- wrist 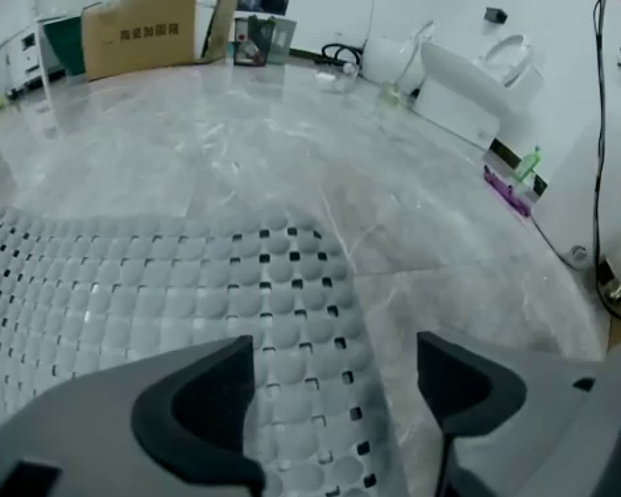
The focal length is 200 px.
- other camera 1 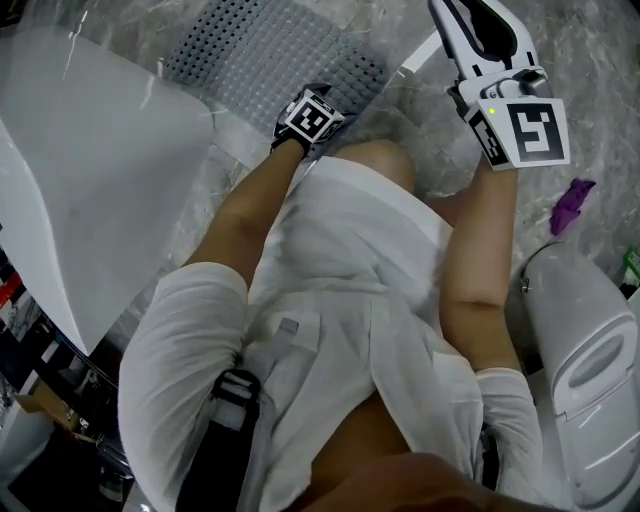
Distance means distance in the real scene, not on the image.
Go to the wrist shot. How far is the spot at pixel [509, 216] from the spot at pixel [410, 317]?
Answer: Estimated: 53.0 cm.
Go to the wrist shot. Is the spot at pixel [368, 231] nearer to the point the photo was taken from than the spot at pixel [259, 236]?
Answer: no
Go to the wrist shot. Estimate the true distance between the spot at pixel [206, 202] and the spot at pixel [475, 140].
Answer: Straight line: 146.0 cm.
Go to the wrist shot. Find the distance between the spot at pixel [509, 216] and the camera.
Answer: Looks like 39.7 cm.
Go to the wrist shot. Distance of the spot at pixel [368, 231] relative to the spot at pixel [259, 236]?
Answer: approx 13.5 cm
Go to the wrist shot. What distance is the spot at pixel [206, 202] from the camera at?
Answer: Somewhere near 23.4 cm.
